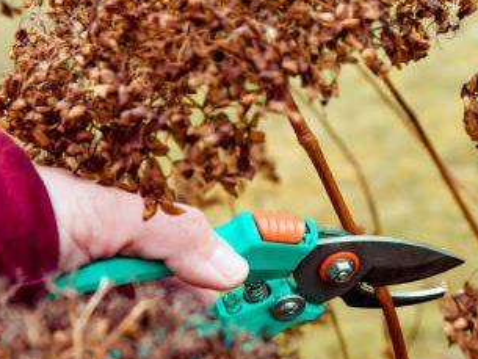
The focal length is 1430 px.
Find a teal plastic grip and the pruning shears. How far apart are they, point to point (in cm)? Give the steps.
Teal plastic grip: pixel (234, 300), depth ≈ 66.7 cm
Pruning shears: pixel (289, 271), depth ≈ 66.6 cm
Difference in the image plane ≈ 2.9 cm
Depth difference = 66.7 - 66.6 = 0.1 cm
Total distance = √(difference in the image plane² + depth difference²) = √(2.9² + 0.1²) = 2.9 cm
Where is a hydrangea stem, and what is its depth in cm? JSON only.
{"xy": [442, 170], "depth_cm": 82.7}
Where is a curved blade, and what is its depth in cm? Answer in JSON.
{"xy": [372, 264], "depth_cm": 67.2}
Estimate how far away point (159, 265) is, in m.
0.63
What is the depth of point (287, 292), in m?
0.67
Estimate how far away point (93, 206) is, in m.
0.61
